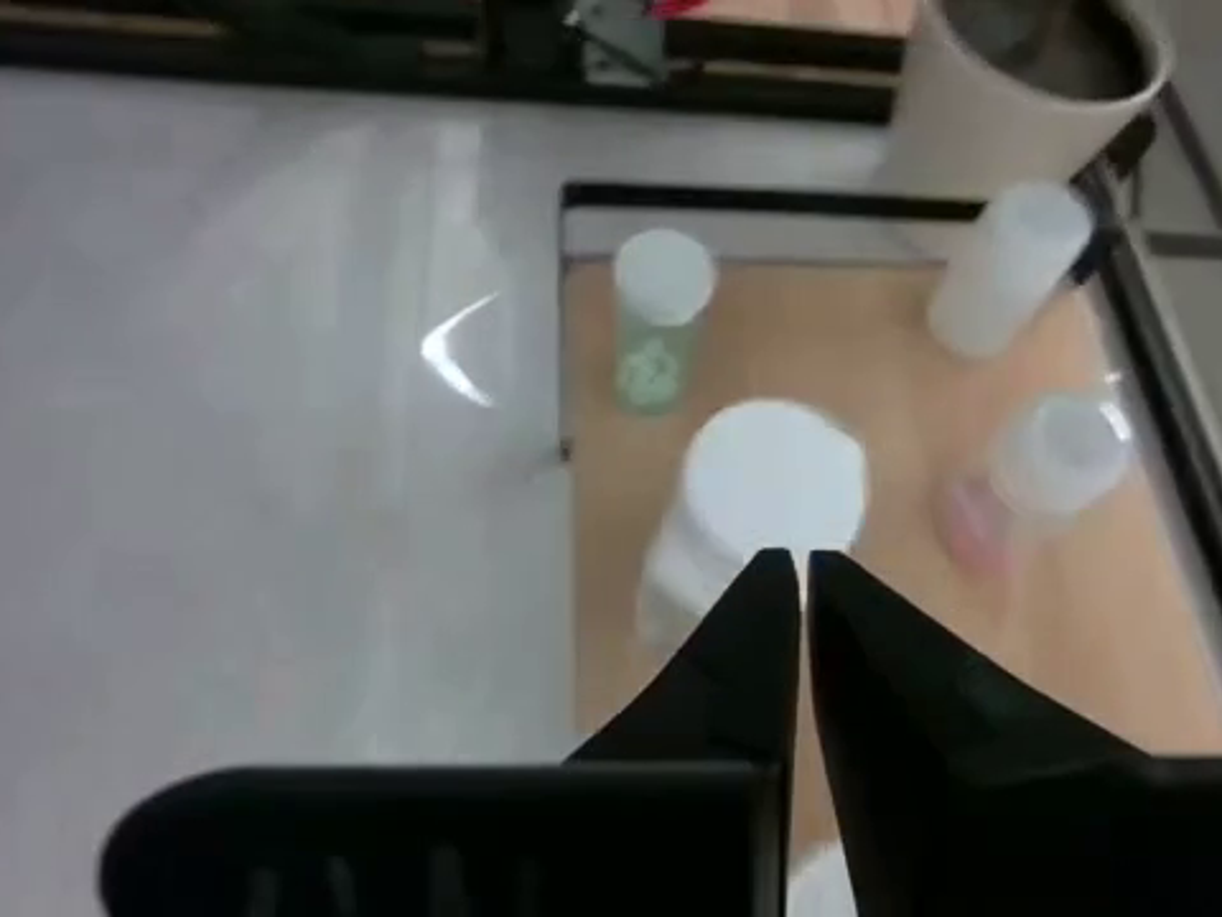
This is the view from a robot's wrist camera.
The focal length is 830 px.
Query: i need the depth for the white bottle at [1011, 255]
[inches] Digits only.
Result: 10.3
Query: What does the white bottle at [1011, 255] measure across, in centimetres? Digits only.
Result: 3.4
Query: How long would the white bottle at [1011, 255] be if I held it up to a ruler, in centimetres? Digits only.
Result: 6.5
